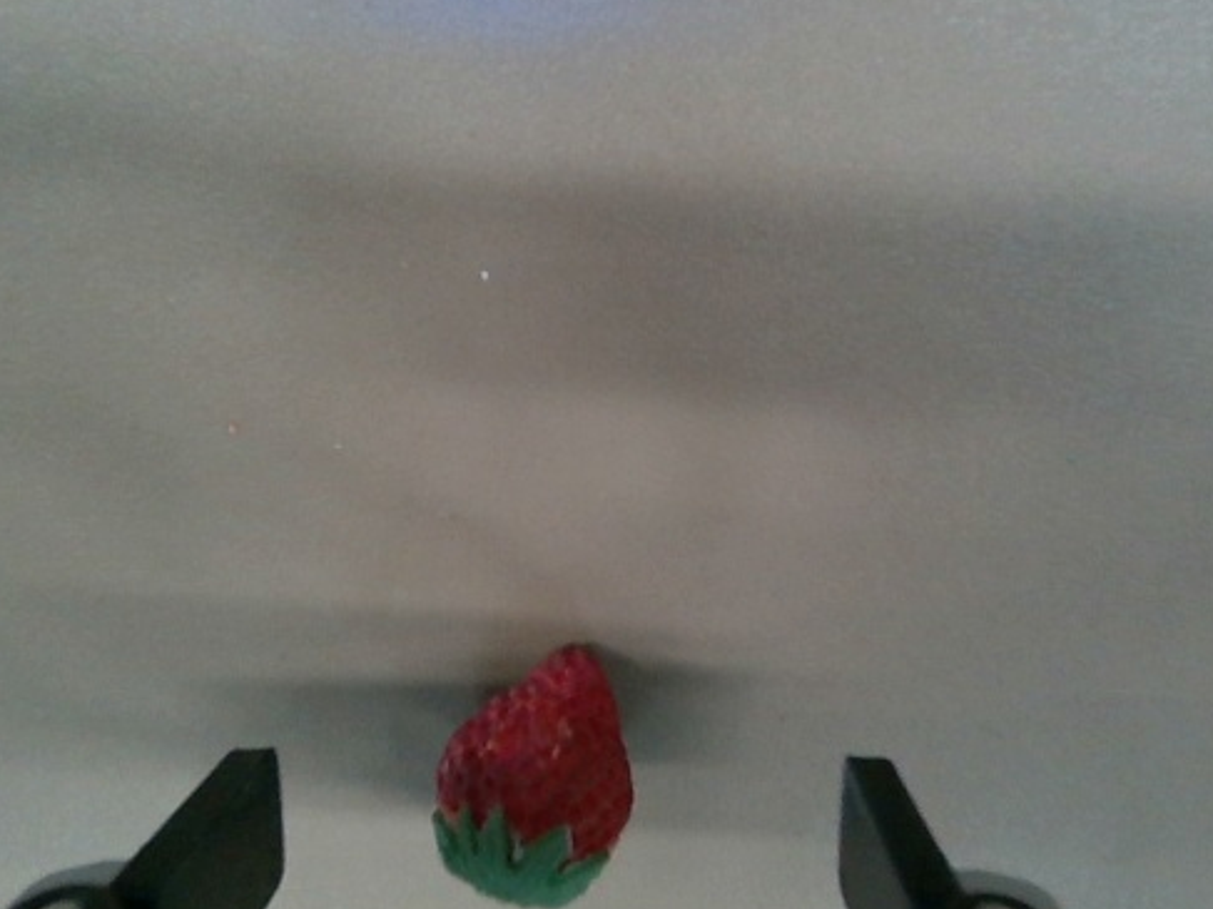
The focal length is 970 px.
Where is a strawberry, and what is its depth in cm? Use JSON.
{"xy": [536, 780], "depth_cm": 14.8}
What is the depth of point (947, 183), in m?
0.139
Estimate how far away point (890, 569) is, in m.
0.162
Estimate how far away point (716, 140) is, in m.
0.135
